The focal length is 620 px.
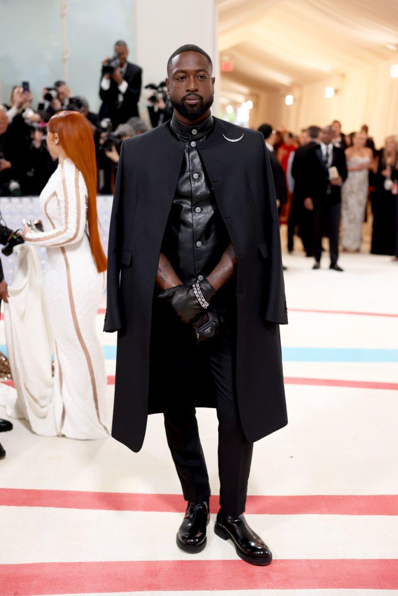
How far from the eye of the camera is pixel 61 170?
9.18 feet

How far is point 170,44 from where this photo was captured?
7.61 meters

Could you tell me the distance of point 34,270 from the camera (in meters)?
3.12

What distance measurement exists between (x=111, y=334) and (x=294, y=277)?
121 inches

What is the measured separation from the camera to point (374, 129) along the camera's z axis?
41.6 ft

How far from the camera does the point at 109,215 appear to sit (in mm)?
6172

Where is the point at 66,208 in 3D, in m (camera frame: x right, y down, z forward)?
(-0.60, -0.40, 2.77)

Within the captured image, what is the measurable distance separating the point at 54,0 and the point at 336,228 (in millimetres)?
4357

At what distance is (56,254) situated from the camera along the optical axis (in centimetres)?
289

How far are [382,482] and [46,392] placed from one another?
1647 millimetres

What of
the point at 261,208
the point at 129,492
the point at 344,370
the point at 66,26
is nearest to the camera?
the point at 261,208

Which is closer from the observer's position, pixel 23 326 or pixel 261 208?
pixel 261 208

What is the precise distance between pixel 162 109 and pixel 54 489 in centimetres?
521

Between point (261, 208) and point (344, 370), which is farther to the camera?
point (344, 370)

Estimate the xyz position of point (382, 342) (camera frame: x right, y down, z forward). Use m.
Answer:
(1.34, 0.33, 4.54)

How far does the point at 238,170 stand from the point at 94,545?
135cm

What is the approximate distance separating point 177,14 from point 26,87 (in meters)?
2.26

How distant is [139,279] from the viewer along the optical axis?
6.16 ft

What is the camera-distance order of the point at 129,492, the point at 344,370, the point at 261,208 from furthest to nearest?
1. the point at 344,370
2. the point at 129,492
3. the point at 261,208

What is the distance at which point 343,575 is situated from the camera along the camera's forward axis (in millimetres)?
1966

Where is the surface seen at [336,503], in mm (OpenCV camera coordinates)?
(530, 792, 2377)

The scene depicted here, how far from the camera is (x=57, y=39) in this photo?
7562 millimetres

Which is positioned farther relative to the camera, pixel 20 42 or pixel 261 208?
pixel 20 42
